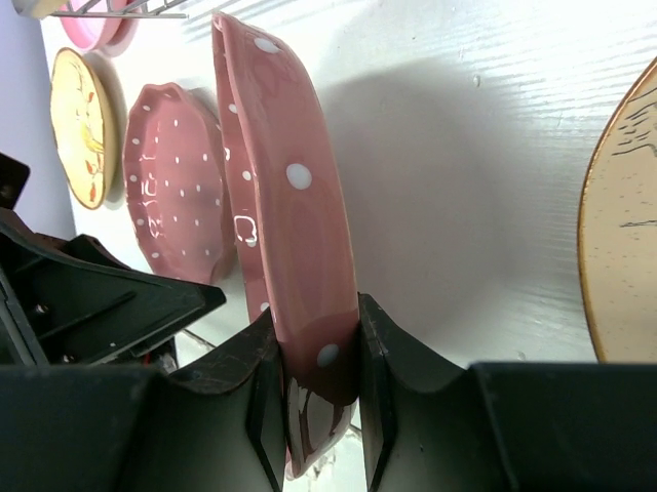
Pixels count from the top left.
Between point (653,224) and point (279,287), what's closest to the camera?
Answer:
Point (279,287)
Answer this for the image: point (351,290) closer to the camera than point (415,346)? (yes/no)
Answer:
No
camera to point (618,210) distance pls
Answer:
~139 millimeters
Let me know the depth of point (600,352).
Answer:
~145 millimeters
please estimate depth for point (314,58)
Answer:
~247 millimeters
